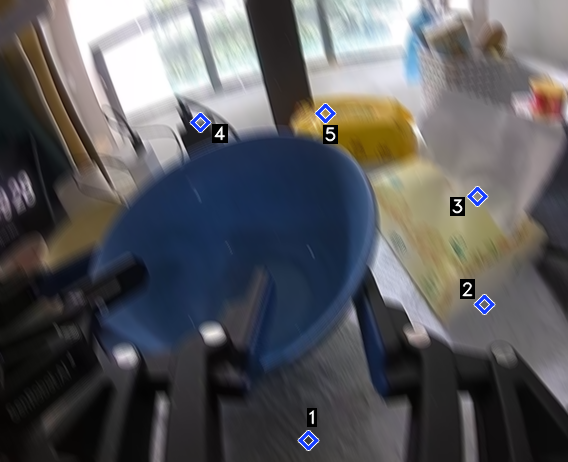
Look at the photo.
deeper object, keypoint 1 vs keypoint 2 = keypoint 2
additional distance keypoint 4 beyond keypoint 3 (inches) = 6.1
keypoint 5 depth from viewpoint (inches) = 11.8
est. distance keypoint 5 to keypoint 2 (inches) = 9.6
